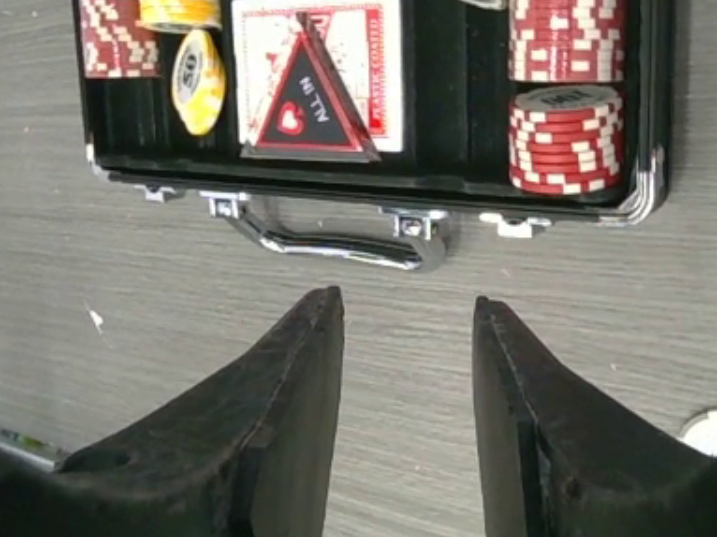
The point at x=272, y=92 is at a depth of 347 millimetres.
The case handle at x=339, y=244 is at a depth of 378 millimetres.
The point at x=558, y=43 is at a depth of 254 millimetres.
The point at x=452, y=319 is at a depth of 360 millimetres.
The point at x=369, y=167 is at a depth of 325 millimetres.
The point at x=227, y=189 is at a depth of 375 millimetres.
